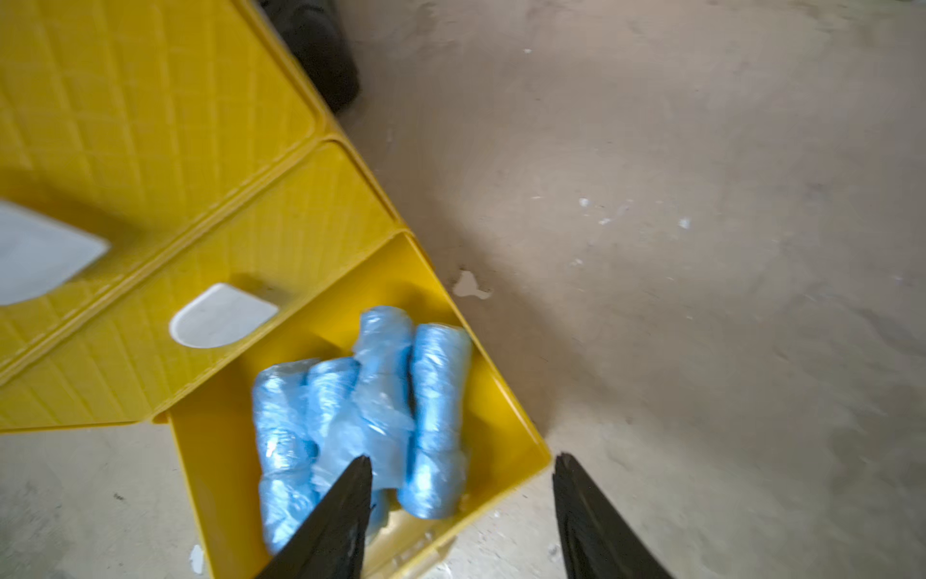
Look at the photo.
From the hand's current position, the light blue roll at (333, 375) is to the left.
Measured along the approach axis, the fingertips are short of the light blue roll at (333, 375) by 104 mm.
For the fingertips to be even with the bottom drawer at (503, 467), the arm must advance 80 mm.
To line the gripper up with the bottom drawer, it needs to move 27 mm to the right.
